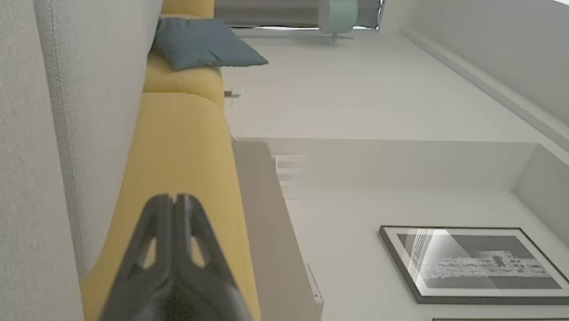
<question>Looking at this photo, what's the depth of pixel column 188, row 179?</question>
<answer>120.6 centimeters</answer>
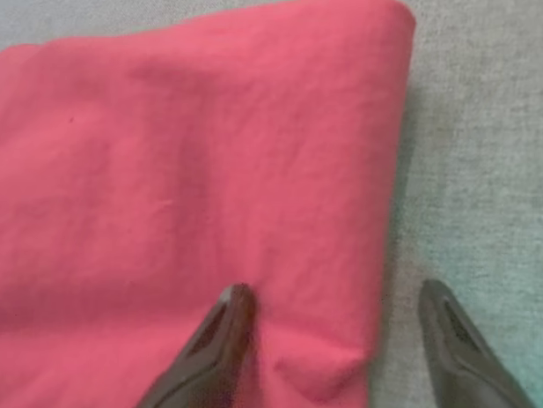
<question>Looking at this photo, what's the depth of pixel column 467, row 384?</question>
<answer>6.8 centimeters</answer>
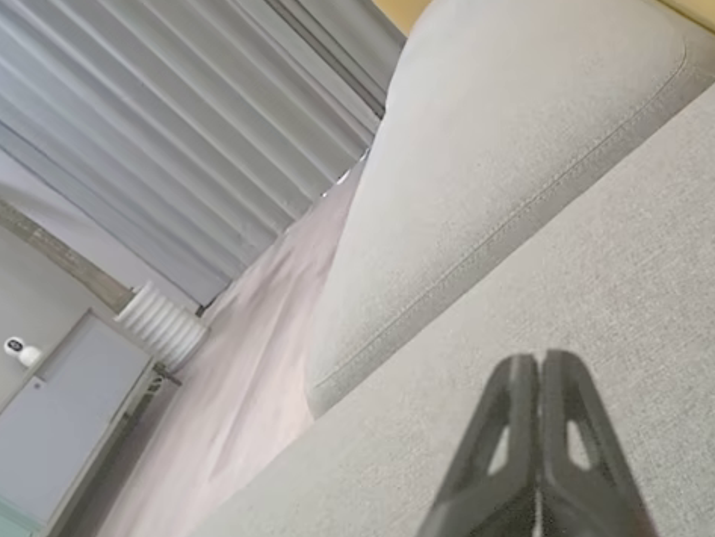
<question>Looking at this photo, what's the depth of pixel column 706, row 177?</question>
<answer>33.9 centimeters</answer>
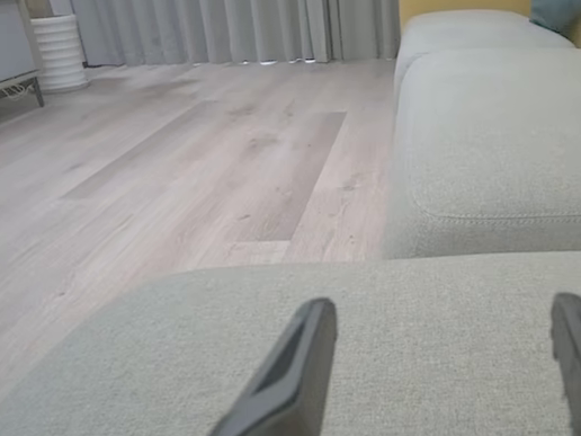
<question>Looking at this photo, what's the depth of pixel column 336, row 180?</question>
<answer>168.7 centimeters</answer>
